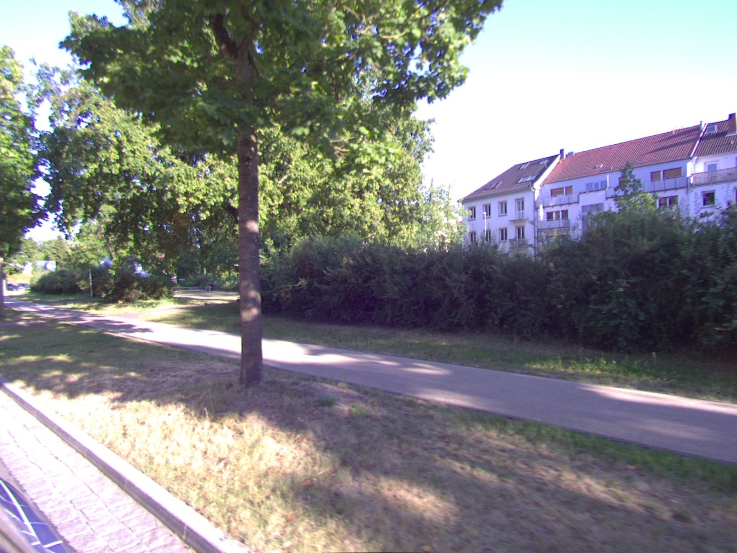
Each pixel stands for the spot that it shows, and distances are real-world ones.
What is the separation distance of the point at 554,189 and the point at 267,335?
4855cm

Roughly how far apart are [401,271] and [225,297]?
57623mm

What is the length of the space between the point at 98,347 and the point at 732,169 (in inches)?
1956

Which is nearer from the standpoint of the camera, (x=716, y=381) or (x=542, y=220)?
(x=716, y=381)

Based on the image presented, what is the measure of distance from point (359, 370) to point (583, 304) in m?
4.41

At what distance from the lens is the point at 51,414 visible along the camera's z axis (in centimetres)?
749

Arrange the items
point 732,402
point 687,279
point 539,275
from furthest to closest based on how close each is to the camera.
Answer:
1. point 539,275
2. point 687,279
3. point 732,402

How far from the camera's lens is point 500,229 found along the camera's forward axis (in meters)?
58.6

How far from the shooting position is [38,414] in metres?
7.57

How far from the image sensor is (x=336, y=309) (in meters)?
11.6

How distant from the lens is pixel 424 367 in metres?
9.25

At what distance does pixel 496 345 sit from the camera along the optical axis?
29.8 ft

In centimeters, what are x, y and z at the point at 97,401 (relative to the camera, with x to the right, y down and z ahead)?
(-483, 216, 833)

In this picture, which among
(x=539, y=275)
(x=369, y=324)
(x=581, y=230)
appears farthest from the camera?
(x=581, y=230)

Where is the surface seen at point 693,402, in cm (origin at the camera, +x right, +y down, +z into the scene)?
(430, 162, 597)

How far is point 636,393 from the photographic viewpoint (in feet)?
21.6

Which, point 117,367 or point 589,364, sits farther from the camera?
point 117,367

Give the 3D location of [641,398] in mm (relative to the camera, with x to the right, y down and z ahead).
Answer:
(3701, 1601, 6135)

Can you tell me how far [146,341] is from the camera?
55.1 ft

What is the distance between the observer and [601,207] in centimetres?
4812

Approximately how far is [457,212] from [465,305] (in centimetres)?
4552

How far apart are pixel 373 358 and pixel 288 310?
10.4 ft

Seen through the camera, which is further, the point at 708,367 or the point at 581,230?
the point at 581,230
